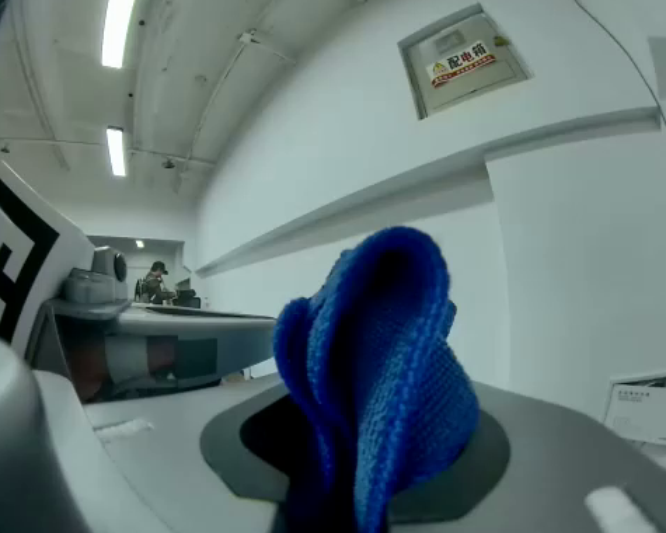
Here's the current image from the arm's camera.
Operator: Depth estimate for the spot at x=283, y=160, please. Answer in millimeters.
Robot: The camera is 1357 millimeters from the spot at x=283, y=160.
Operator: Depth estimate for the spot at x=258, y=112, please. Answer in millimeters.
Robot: The camera is 1779 millimeters from the spot at x=258, y=112.
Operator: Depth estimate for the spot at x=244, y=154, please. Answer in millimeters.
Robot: The camera is 1935 millimeters from the spot at x=244, y=154.
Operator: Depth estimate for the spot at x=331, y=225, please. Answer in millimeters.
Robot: The camera is 1223 millimeters from the spot at x=331, y=225.
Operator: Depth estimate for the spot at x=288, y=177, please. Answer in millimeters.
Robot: The camera is 1307 millimeters from the spot at x=288, y=177.
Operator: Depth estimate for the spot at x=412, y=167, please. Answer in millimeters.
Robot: The camera is 697 millimeters from the spot at x=412, y=167.
